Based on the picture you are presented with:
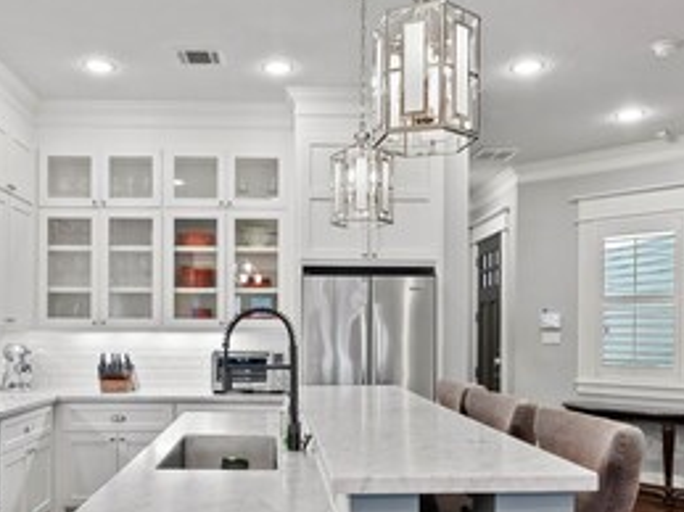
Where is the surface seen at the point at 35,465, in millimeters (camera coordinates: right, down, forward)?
(-1771, 1210, 4156)

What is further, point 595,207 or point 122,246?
point 595,207

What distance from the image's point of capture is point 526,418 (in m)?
2.39

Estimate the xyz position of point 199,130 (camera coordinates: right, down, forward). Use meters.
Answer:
(-0.99, -0.83, 5.24)

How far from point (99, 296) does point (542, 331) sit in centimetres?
390

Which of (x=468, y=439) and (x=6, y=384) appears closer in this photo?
(x=468, y=439)

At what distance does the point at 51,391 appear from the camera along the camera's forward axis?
15.7 ft

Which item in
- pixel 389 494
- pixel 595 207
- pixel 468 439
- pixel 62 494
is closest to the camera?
pixel 389 494

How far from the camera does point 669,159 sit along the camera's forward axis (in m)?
6.38

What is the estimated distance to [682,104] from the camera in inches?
215

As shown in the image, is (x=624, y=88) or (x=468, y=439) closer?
(x=468, y=439)

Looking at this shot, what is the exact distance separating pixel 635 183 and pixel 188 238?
12.2ft

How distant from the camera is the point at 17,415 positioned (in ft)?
12.8

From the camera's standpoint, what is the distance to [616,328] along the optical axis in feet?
21.1

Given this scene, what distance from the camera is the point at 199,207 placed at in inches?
203

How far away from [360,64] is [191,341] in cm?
220

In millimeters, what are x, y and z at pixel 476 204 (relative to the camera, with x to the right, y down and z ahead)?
(1388, -508, 8319)

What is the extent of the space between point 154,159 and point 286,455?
3.48 metres

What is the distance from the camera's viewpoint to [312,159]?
498 cm

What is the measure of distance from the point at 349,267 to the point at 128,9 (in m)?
2.06

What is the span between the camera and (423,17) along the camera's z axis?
178 centimetres

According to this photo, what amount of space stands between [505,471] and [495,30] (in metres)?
3.12

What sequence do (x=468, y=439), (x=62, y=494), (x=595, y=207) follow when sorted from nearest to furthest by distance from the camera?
1. (x=468, y=439)
2. (x=62, y=494)
3. (x=595, y=207)
